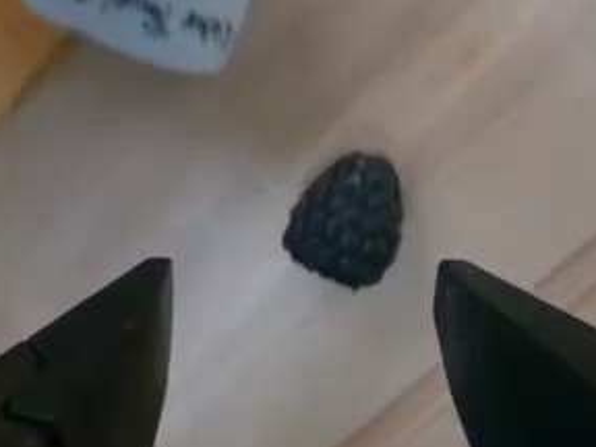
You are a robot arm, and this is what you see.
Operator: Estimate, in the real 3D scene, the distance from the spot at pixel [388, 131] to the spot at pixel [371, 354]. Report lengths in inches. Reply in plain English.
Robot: It's about 2.1 inches.
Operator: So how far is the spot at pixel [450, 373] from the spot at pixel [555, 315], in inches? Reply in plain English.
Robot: Approximately 0.8 inches.
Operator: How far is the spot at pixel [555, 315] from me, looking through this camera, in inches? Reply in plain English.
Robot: Estimated at 3.5 inches.
